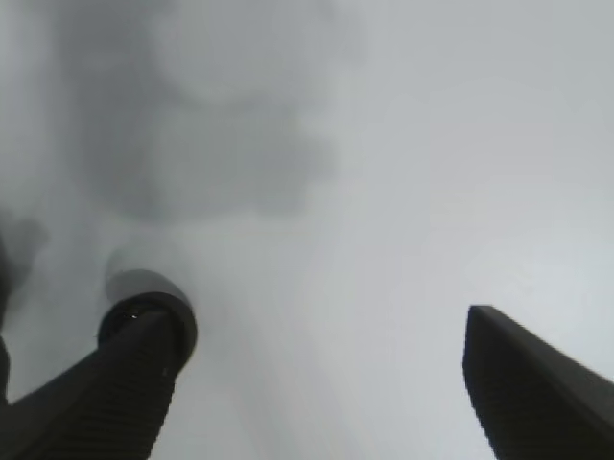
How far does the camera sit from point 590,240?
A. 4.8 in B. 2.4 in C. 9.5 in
C. 9.5 in

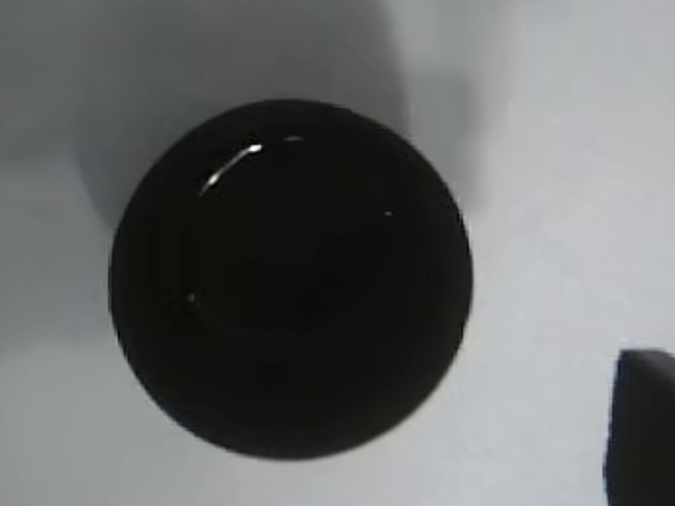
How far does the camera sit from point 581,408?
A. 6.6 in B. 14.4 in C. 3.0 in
A. 6.6 in

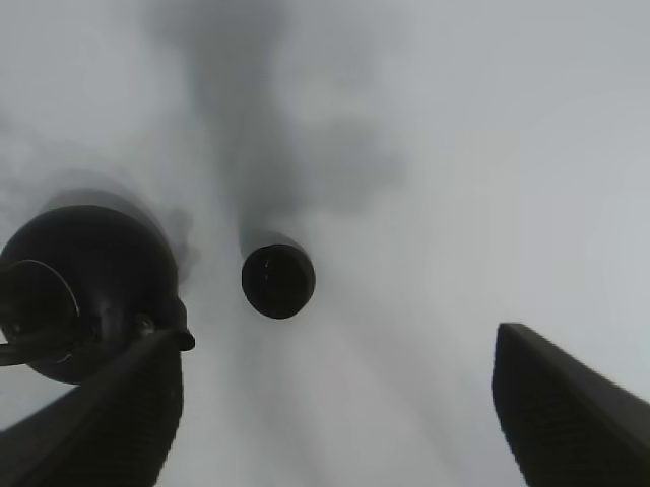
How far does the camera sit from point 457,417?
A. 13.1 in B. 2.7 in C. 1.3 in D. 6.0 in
A. 13.1 in

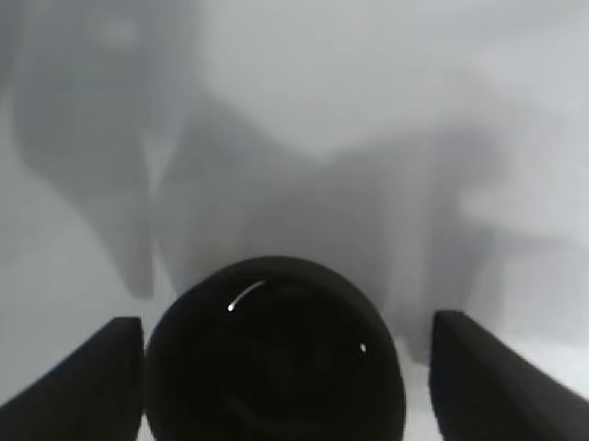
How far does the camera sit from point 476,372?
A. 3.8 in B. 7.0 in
A. 3.8 in

